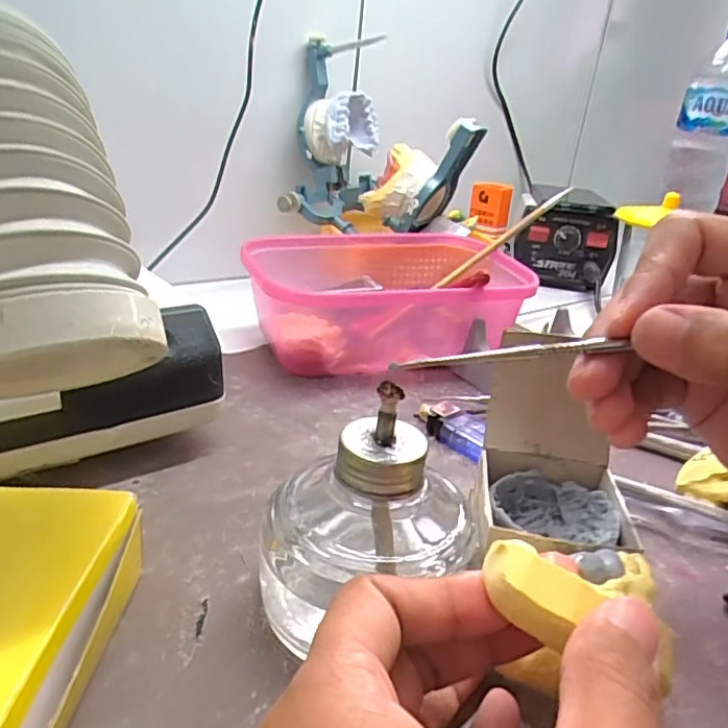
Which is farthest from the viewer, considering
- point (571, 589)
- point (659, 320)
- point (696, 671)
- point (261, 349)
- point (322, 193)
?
point (322, 193)

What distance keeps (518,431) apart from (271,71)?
1.419ft

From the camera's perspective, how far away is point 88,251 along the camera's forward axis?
0.17 meters

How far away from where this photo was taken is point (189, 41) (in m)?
0.51

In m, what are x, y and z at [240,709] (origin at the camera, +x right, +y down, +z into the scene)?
(-0.036, 0.102, 0.177)

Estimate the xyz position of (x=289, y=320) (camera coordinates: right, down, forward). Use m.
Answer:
(-0.051, -0.030, 0.410)

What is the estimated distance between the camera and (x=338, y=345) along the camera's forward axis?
0.40 m

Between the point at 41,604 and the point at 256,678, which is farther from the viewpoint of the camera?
the point at 256,678

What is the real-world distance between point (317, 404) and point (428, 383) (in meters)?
0.09

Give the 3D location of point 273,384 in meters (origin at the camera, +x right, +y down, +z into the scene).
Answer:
(-0.056, 0.013, 0.373)

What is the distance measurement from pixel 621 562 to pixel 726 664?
0.304 ft

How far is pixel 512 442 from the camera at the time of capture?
0.26m

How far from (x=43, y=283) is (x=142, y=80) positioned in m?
0.52

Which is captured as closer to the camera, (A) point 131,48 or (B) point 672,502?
(B) point 672,502

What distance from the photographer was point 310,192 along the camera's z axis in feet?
1.77

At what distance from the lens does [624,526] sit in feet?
0.73

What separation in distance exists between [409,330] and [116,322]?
28.1 cm

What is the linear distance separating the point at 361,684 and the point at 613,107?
93.3 cm

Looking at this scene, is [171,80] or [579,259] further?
[579,259]

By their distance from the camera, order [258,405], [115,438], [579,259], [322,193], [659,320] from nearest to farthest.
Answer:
[659,320], [115,438], [258,405], [322,193], [579,259]

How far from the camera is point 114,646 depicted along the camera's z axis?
19.3 cm

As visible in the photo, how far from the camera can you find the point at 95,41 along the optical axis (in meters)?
0.57

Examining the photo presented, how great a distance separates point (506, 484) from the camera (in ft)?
0.84
